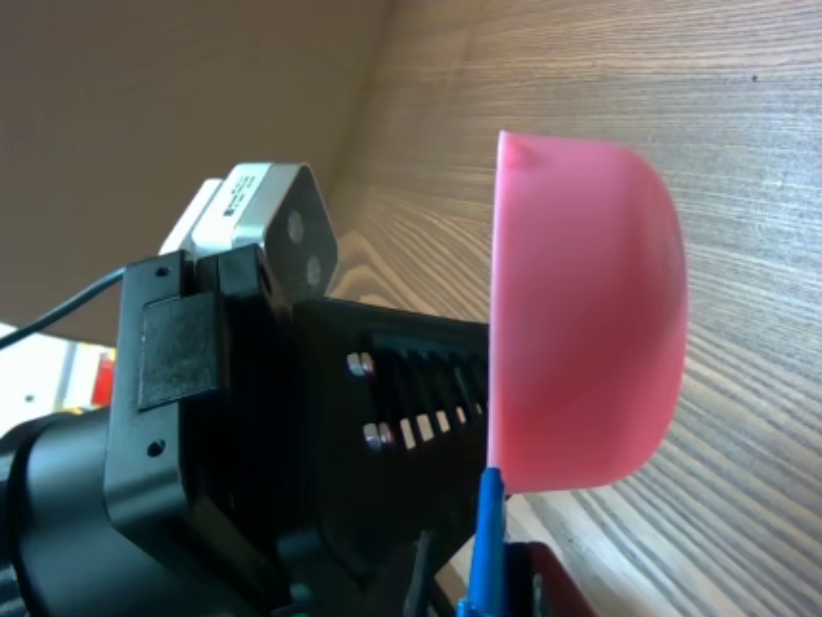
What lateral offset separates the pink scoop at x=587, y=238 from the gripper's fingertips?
right by 0.8 inches
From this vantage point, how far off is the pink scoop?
4.2 inches
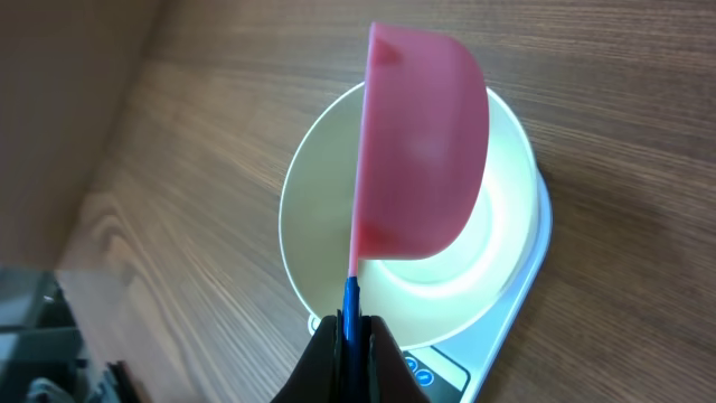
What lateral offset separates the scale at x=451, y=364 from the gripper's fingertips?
right by 2.6 inches
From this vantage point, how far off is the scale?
9.8 inches
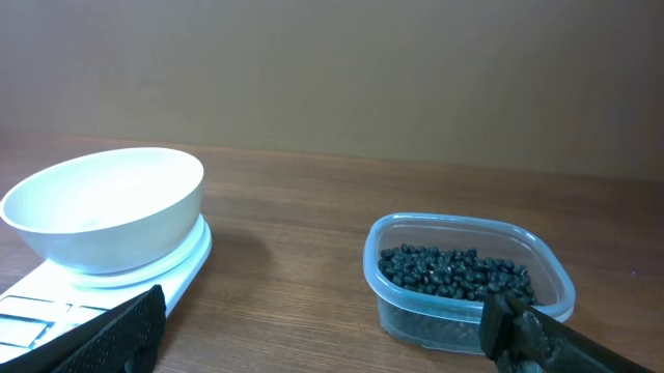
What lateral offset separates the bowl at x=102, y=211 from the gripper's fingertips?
left by 10.1 inches
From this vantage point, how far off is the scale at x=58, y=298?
11.6 inches
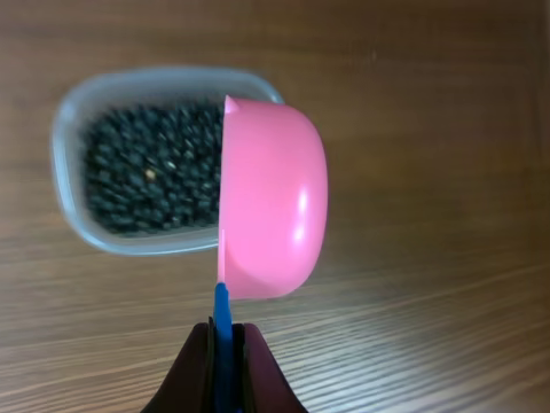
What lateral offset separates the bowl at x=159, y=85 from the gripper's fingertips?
left by 1.8 inches
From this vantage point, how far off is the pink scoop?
4.5 inches
